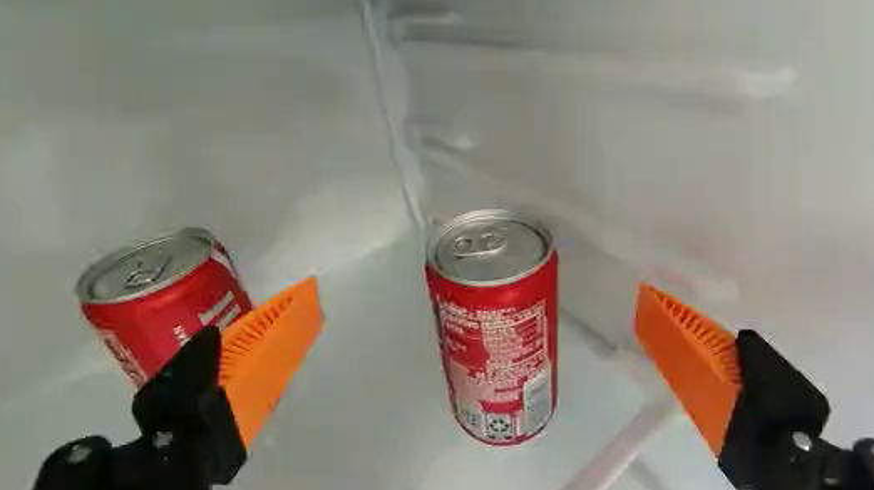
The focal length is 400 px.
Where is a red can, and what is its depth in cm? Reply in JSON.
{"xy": [491, 258], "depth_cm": 16.0}
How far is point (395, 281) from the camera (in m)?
0.323
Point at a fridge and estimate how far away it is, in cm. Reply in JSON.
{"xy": [677, 20], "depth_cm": 14.4}
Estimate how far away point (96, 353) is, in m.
0.262
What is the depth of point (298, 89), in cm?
29.9
